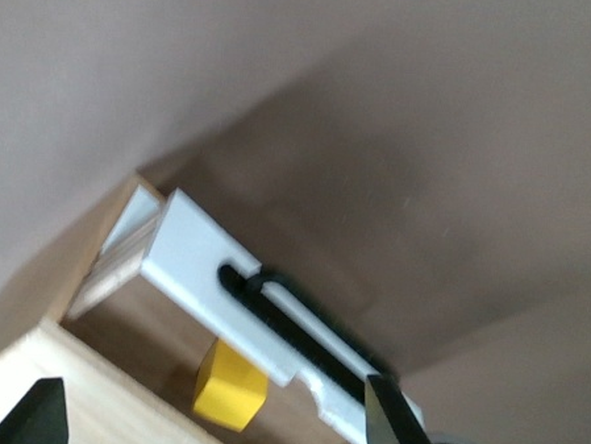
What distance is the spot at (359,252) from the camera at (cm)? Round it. 55 centimetres
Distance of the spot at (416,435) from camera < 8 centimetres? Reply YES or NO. NO
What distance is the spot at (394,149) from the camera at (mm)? 474 millimetres
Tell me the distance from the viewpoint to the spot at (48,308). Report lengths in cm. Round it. 33 centimetres
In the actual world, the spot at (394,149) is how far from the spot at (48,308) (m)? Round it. 0.32 metres
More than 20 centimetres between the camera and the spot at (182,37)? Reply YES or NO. YES
